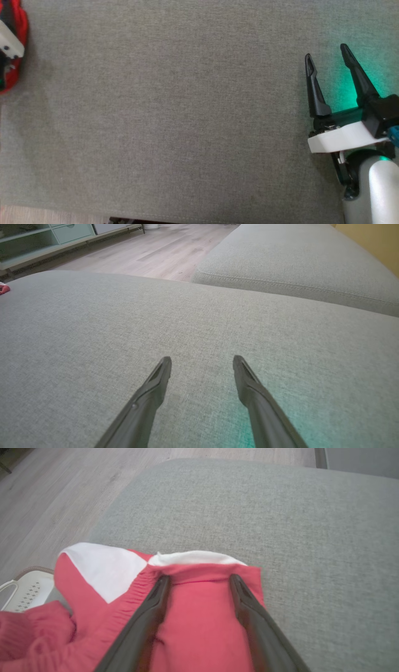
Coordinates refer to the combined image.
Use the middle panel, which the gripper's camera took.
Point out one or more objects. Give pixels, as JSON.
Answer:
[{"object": "garment", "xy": [4, 289]}]

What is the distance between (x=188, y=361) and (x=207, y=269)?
14.14 inches

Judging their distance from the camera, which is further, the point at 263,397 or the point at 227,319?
the point at 227,319

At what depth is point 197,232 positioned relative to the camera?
7.865 ft

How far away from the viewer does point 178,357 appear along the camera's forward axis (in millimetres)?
134

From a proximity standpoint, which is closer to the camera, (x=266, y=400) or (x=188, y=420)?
(x=266, y=400)

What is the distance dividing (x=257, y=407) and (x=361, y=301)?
41.8 cm

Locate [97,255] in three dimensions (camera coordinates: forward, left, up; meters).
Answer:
(1.723, 1.173, 1.074)

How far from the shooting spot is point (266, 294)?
23.7cm

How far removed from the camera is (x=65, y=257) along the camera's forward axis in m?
1.773

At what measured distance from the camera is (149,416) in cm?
7.0

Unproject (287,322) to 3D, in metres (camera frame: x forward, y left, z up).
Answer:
(0.171, -0.098, 0.029)

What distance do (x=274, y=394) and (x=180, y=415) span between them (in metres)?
0.067

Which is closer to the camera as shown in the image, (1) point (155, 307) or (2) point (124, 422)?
(2) point (124, 422)

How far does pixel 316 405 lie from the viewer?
4.04 inches

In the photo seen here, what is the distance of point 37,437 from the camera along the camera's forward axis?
0.312ft

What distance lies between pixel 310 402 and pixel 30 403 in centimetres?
20.7

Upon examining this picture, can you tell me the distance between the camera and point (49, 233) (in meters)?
1.403
